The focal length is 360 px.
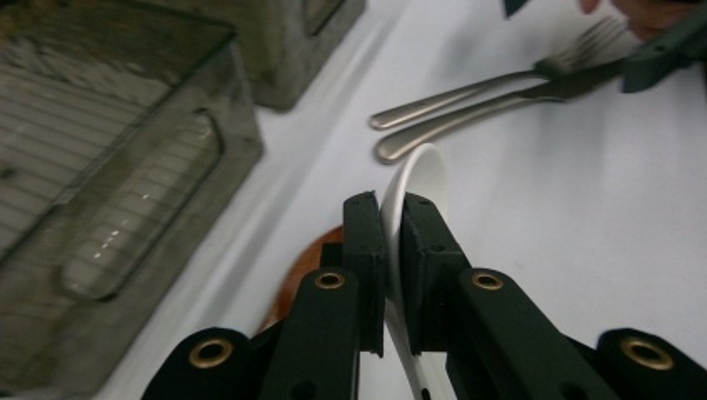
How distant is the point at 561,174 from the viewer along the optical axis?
8.18 inches

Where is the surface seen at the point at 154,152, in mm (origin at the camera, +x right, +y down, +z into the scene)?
(-73, -18, 132)

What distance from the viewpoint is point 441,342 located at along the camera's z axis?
2.91 inches

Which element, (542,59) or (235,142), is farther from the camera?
(542,59)

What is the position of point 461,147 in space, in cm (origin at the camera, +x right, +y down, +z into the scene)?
(6.5, -3.2, 21.8)

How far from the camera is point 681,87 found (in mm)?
248

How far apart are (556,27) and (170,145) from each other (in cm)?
29.9

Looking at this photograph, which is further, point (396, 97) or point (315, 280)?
point (396, 97)

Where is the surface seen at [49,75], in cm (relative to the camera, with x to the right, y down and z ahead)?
(-21.3, -8.7, 25.1)

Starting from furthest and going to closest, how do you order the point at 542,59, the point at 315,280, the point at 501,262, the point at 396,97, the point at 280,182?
the point at 542,59 > the point at 396,97 > the point at 280,182 > the point at 501,262 > the point at 315,280

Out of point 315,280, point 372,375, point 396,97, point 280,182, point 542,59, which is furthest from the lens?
point 542,59

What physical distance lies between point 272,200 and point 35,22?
180 millimetres

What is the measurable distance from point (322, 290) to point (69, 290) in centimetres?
10.1

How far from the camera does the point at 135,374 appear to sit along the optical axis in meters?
0.15

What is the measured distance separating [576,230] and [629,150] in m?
0.07

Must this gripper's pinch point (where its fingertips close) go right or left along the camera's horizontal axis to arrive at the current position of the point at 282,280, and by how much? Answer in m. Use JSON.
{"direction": "left", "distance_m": 0.043}

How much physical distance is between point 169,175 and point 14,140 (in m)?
0.15

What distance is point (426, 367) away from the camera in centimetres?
8.4

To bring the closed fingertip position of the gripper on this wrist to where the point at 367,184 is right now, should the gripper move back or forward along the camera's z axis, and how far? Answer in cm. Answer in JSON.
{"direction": "forward", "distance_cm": 9.0}

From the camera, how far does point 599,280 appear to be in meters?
0.17

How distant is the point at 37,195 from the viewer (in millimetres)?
197

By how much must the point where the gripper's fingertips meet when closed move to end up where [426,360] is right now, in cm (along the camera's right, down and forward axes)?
(0.7, 3.0, -3.0)

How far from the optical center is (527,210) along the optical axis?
0.19 m

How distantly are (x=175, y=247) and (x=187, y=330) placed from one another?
0.04 meters

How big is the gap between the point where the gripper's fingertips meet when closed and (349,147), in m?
0.11

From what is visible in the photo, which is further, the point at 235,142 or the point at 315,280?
the point at 235,142

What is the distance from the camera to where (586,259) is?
17.9cm
